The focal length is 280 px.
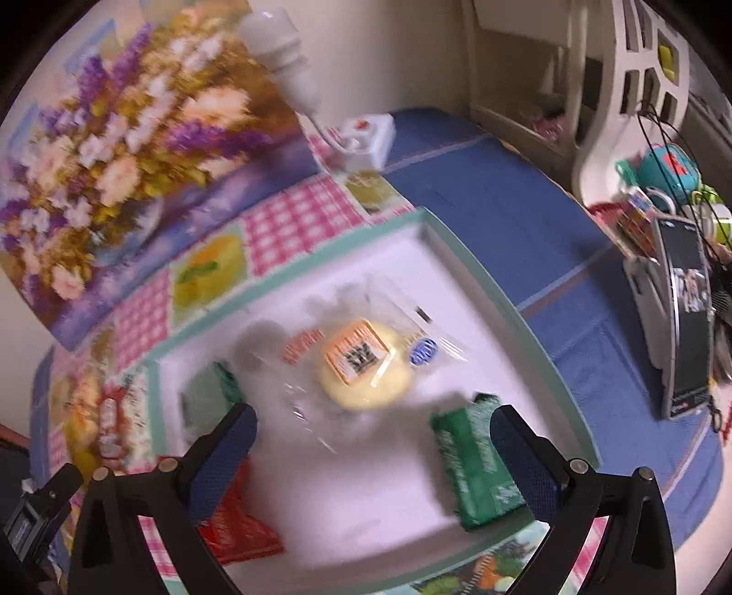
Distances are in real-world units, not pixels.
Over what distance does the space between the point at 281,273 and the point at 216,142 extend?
0.207 metres

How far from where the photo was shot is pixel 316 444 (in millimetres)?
177

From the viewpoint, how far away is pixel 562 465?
0.202ft

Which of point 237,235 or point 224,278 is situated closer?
point 224,278

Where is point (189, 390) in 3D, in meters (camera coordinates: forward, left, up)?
(0.185, 0.144, -0.054)

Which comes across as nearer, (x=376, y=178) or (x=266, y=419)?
(x=266, y=419)

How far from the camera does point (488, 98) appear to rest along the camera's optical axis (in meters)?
0.354

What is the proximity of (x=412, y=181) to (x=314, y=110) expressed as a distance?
0.137 m

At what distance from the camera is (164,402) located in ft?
0.668

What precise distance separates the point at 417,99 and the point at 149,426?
596mm

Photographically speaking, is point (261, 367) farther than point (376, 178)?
No

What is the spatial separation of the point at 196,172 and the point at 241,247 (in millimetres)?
123

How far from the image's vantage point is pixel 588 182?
0.747 ft

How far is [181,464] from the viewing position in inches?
2.44

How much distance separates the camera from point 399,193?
0.275 m

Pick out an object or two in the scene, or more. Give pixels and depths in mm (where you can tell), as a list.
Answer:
- white shelf (641, 83)
- pale green packet (204, 403): 175 mm
- white lamp (284, 60)
- dark green packet (478, 472): 128 mm
- stand (686, 316)
- red packet (234, 527)

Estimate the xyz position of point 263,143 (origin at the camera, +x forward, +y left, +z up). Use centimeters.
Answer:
(27.0, 12.9, 21.5)

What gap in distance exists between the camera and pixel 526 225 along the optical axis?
22.8 cm
